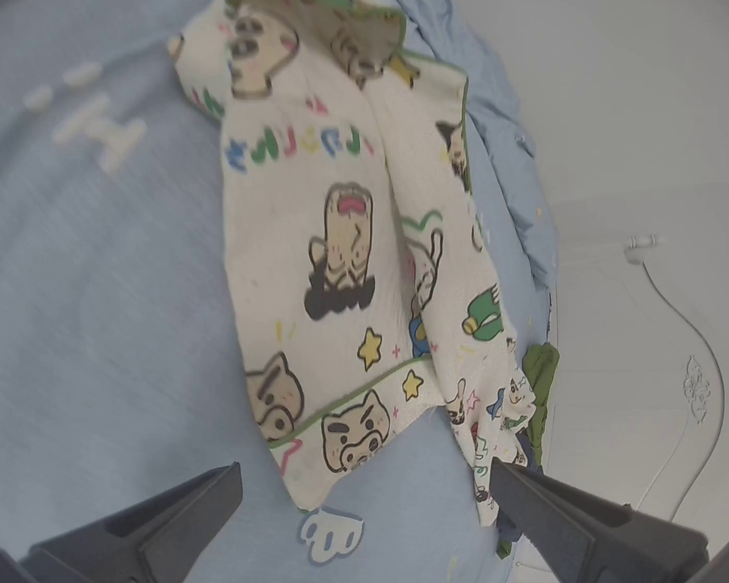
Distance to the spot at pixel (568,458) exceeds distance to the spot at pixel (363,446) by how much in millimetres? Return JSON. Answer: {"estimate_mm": 474}
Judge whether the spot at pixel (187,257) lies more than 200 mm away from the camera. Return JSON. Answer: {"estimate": false}
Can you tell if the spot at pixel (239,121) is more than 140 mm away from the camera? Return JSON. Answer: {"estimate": false}
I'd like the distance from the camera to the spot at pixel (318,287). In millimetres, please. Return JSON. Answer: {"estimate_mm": 121}
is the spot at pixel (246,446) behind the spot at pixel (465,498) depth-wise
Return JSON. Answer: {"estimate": false}
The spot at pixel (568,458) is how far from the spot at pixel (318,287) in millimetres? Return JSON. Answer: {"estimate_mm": 962}
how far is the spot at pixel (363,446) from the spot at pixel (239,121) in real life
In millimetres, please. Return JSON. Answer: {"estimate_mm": 165}
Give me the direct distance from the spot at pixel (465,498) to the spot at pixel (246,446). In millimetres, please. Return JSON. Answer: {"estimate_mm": 288}
